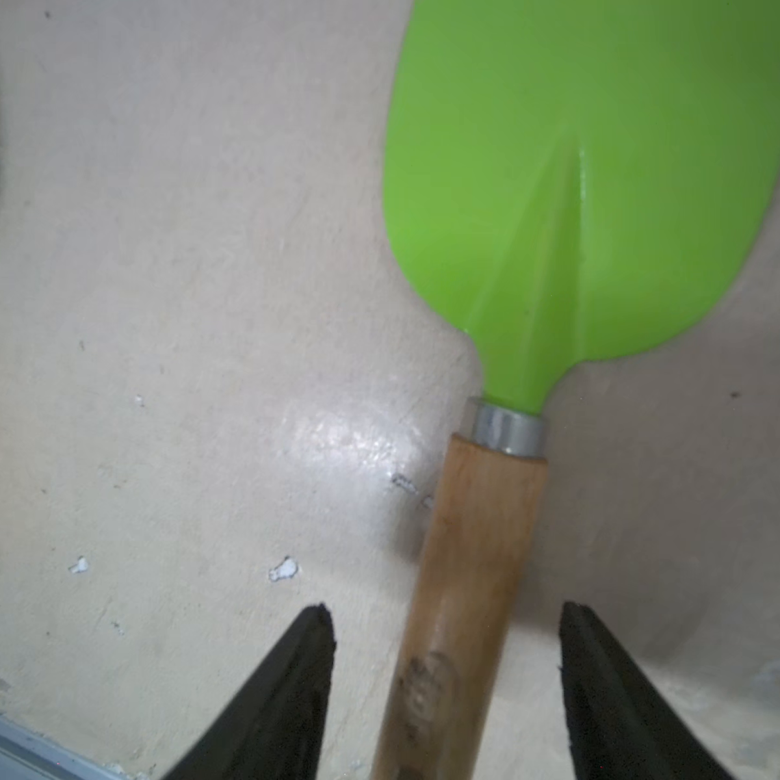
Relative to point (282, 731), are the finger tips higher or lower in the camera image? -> Higher.
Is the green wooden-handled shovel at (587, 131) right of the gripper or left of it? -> right
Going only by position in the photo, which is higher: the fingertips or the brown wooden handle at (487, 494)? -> The brown wooden handle at (487, 494).
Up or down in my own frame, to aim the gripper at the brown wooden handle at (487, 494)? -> up
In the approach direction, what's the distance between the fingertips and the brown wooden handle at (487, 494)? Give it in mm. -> 7
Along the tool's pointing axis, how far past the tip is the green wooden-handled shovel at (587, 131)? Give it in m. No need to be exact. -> 0.04
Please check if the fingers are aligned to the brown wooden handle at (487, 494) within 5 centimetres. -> Yes.
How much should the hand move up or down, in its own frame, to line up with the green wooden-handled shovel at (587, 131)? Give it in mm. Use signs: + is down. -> -91
